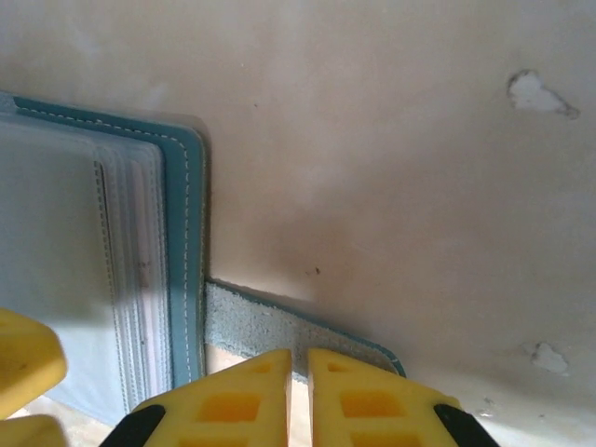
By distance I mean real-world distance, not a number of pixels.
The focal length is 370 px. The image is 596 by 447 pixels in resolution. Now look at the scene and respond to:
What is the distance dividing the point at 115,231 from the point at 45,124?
0.033 meters

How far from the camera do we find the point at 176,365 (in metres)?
0.108

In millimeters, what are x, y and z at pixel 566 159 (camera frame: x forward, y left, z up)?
(63, -47, 12)

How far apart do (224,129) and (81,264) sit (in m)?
0.054

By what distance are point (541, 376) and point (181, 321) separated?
8.8 cm

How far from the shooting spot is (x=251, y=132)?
0.265 ft

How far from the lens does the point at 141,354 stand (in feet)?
0.346

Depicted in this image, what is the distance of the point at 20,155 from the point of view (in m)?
0.090

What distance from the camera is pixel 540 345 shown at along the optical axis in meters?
0.077

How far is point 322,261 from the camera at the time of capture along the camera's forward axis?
3.42 inches

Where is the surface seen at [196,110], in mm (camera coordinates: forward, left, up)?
(83, 23, 27)

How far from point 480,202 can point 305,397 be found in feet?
0.237

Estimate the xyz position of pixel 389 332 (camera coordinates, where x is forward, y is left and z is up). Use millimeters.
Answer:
(88, -22, -25)

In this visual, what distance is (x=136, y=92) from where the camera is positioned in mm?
87

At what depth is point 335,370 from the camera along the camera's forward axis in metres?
0.080

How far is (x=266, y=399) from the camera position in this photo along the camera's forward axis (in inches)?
2.59

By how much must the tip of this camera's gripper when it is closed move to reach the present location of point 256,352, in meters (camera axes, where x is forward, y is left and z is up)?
(0.009, 0.012, 0.000)

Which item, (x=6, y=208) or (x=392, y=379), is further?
(x=6, y=208)

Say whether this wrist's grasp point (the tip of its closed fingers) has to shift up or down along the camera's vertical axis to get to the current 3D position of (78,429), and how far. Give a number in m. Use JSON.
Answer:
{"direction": "down", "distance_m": 0.054}

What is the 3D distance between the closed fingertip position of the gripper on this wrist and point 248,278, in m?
0.026

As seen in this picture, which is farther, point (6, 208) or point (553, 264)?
point (6, 208)

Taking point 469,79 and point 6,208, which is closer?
point 469,79

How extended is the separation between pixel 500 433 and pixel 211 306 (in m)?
0.079

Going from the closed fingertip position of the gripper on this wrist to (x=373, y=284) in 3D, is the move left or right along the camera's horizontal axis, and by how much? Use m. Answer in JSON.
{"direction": "right", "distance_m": 0.017}
